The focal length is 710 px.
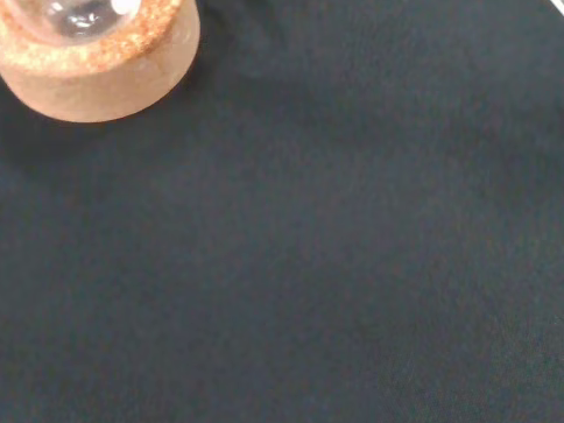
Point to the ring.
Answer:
[92, 58]

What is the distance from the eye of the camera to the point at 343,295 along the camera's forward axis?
233mm

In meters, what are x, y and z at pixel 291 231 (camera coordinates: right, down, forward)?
(0.003, 0.007, 0.244)

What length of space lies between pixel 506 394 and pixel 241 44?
6.27 inches

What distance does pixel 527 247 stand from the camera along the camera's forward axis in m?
0.238

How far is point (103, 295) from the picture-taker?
9.31 inches

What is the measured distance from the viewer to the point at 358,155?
25.6 centimetres

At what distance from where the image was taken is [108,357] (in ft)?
0.745

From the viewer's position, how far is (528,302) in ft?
0.756

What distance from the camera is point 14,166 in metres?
0.259

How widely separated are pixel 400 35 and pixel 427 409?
142 mm

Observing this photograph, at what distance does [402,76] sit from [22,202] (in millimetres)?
146

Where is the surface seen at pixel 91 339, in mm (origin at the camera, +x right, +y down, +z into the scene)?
(-62, 42, 230)

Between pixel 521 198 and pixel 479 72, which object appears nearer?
pixel 521 198

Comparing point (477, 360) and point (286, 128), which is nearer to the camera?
point (477, 360)

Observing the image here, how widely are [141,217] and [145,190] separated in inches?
0.42

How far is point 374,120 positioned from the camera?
0.859 ft

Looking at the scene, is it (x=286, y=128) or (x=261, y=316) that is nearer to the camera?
(x=261, y=316)
